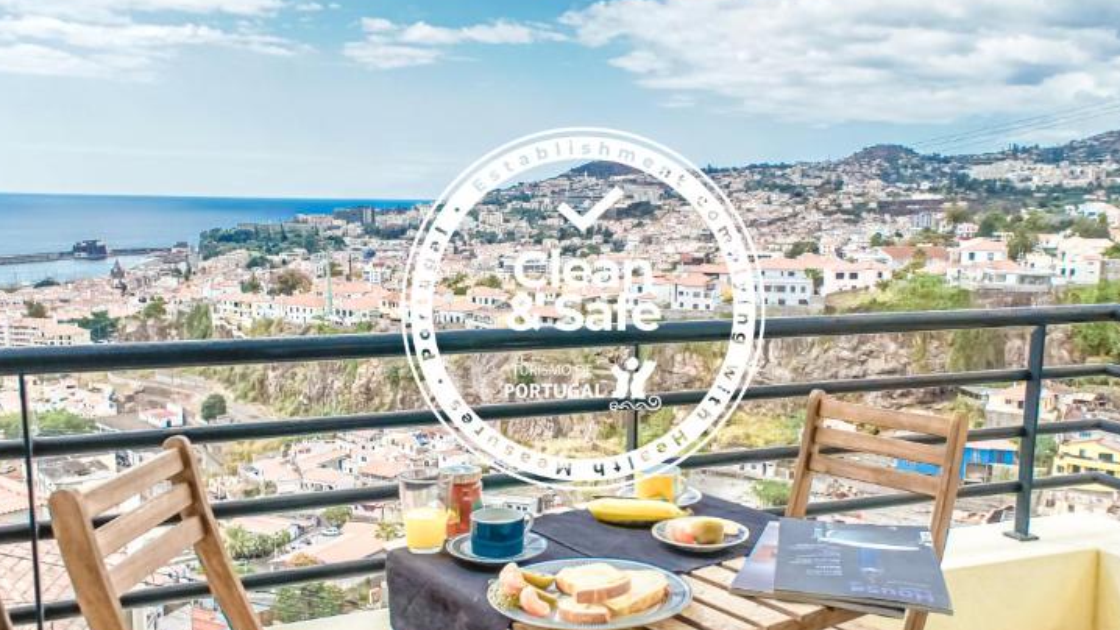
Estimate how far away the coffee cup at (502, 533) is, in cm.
172.9
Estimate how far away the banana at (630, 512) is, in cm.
193.8
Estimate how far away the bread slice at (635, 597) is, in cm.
147.9
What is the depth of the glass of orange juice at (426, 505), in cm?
185.9
